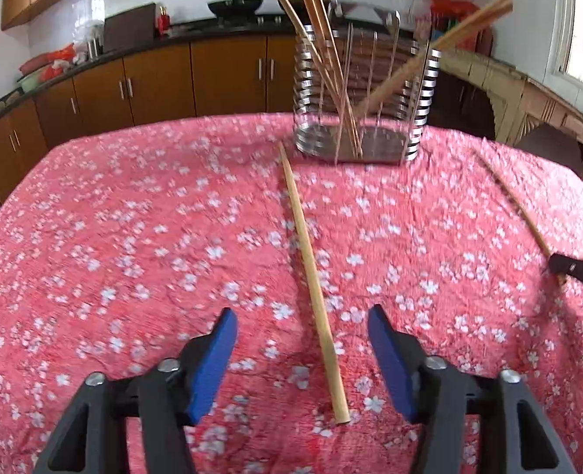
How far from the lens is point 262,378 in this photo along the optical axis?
11.2 centimetres

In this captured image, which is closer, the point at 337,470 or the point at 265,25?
the point at 337,470

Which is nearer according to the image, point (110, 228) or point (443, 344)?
point (443, 344)

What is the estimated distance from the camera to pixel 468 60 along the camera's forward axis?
66.6cm

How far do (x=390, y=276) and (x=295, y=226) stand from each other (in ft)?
0.232

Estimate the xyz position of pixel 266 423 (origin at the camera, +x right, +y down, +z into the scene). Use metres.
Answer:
(-0.012, 0.080, 0.096)

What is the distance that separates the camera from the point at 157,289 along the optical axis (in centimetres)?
14.4

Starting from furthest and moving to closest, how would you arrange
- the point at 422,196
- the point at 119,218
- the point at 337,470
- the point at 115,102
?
the point at 115,102, the point at 422,196, the point at 119,218, the point at 337,470

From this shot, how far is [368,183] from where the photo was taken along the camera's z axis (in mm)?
230

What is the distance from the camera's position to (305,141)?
25.6cm

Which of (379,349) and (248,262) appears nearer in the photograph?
(379,349)

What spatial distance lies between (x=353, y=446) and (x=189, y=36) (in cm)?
140.7

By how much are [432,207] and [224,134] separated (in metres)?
0.239

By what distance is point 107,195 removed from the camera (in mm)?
212

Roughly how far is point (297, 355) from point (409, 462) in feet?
0.252

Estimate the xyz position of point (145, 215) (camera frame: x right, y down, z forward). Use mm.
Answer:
(-115, -18, 191)

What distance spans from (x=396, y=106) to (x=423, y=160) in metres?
0.081

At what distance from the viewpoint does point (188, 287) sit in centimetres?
14.7

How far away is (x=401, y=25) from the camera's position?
4.258 ft

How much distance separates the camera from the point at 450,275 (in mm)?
158

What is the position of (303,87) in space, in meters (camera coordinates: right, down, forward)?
(0.010, -0.141, 0.227)

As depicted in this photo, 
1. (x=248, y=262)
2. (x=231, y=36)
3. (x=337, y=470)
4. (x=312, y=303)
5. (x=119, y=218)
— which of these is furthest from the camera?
(x=231, y=36)

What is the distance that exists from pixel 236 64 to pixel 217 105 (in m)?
0.233
